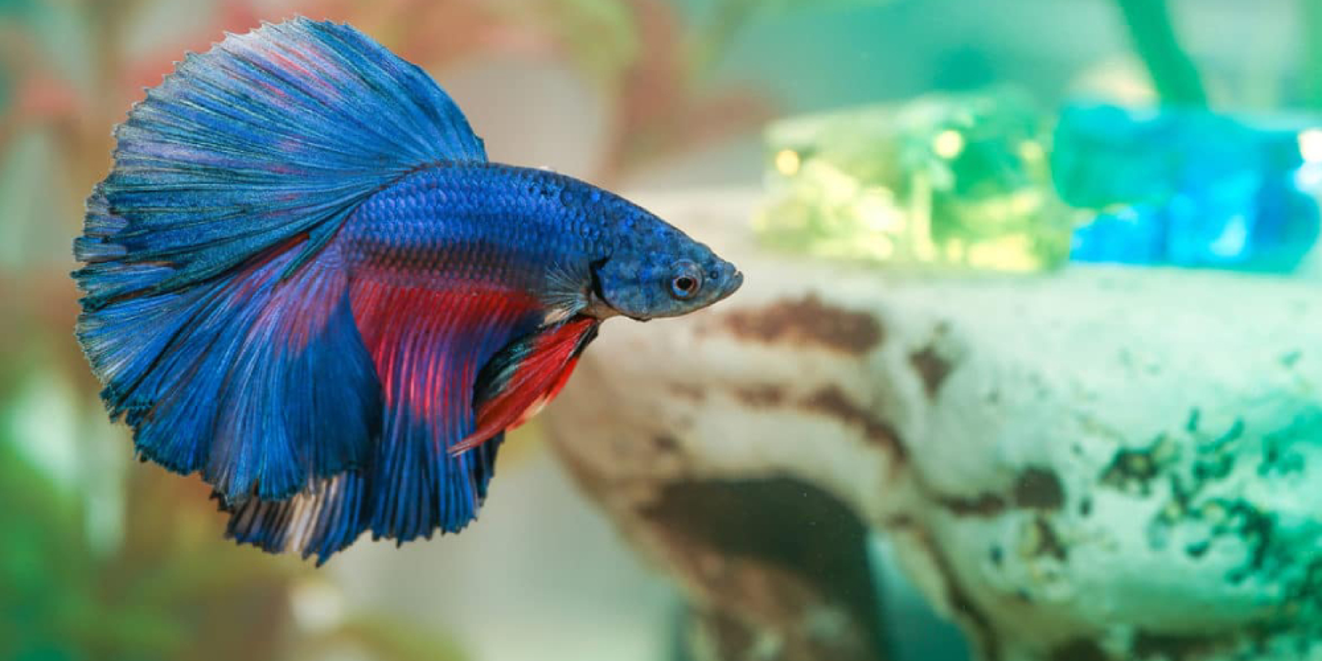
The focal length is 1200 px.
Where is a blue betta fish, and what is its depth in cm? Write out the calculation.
Position in the image: (344, 288)
Opposite edges: (74, 251), (735, 288)
Size in the image = sqrt((735 - 74)**2 + (288 - 251)**2) = 662 px
True size ~ 6.3 cm
Depth = focal length * true size / size in the image = 1200 * 6.3 / 662 = 11.4 cm
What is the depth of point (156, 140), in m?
0.111
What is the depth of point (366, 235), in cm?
11.5
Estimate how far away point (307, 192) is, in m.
0.115
